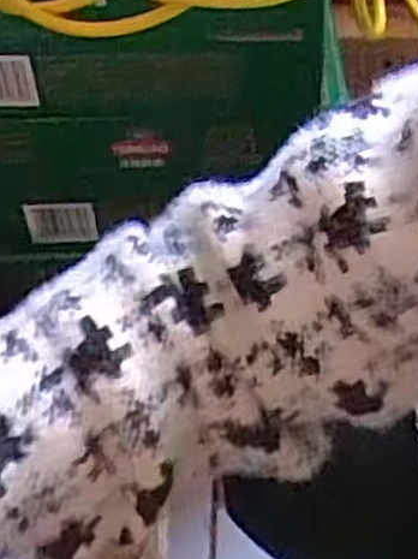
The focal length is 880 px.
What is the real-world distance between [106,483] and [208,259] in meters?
0.093

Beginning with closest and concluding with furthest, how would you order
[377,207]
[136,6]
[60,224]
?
[377,207] → [136,6] → [60,224]

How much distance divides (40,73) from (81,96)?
29 millimetres

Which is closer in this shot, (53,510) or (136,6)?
(53,510)

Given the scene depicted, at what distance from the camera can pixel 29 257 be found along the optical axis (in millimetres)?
635

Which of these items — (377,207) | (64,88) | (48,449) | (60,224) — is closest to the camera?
(377,207)

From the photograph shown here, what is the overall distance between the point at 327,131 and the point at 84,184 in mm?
296

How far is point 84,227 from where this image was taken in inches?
24.03

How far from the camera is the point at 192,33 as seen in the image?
19.09 inches

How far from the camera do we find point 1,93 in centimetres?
53.0

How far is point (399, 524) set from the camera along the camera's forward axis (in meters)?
0.657

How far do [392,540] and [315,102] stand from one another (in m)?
0.322

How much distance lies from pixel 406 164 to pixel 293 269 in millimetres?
54

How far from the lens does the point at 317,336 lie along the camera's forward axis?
0.320m

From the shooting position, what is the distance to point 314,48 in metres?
0.495

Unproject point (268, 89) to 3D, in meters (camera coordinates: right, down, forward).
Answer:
(0.035, -0.112, 0.516)

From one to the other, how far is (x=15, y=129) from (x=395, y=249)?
337mm

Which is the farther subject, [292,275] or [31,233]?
[31,233]

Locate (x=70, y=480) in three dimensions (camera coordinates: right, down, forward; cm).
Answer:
(-5.1, 7.3, 33.3)

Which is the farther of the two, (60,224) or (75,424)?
(60,224)

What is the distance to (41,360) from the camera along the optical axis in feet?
1.097

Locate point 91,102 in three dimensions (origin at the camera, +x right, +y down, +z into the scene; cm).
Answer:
(-7.2, -10.8, 53.4)

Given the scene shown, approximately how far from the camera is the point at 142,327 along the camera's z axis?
0.335 meters
